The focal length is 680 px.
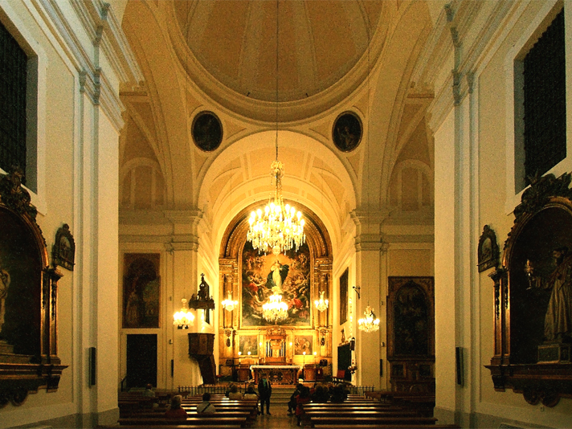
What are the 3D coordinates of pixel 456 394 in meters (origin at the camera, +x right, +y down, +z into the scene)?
(2.23, 2.36, 8.90)

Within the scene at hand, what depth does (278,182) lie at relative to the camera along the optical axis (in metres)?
14.9

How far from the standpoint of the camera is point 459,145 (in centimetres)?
916

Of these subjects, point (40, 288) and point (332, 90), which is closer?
point (40, 288)

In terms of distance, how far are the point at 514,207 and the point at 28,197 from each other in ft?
15.8

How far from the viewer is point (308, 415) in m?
10.1

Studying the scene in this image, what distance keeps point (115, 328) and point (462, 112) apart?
575 centimetres

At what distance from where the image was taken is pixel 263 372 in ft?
88.9

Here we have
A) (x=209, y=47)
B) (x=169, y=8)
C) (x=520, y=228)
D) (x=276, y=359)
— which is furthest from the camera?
(x=276, y=359)

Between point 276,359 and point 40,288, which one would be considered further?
point 276,359

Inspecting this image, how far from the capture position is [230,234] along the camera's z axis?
31.1m

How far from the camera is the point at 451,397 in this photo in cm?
907

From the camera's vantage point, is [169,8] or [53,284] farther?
[169,8]

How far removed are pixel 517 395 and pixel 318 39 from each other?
13647 millimetres

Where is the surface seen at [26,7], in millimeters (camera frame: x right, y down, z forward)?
(-2606, -2080, 6762)

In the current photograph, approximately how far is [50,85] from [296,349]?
80.9 ft

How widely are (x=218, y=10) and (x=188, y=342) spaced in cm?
915

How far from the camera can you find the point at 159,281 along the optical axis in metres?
19.4

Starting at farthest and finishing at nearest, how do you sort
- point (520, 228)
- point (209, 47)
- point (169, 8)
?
point (209, 47) → point (169, 8) → point (520, 228)

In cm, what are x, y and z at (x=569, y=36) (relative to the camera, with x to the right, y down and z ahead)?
(240, -150, 576)

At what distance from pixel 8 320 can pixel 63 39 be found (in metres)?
3.39

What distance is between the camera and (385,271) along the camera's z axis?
64.1ft

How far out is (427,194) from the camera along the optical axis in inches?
778
